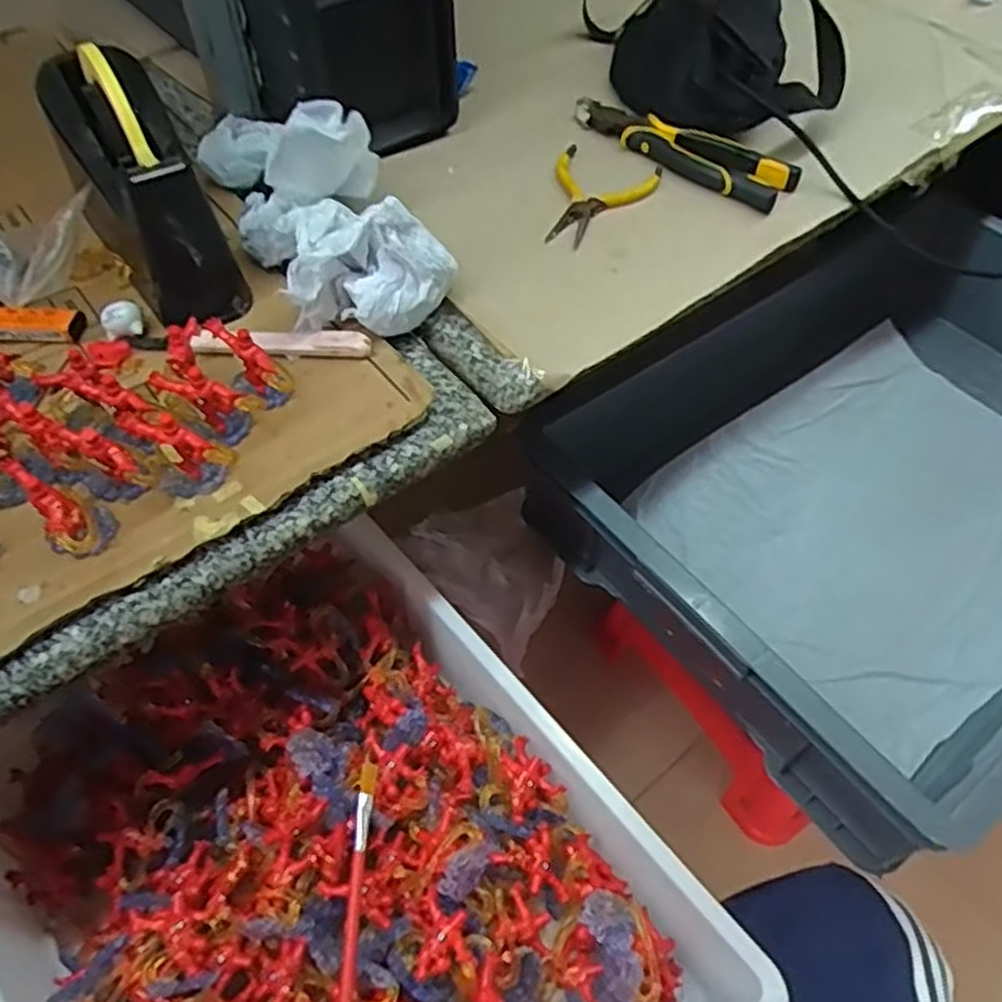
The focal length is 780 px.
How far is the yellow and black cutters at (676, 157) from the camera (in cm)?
63.6
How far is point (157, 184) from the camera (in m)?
0.46
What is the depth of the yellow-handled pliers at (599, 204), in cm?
59.5
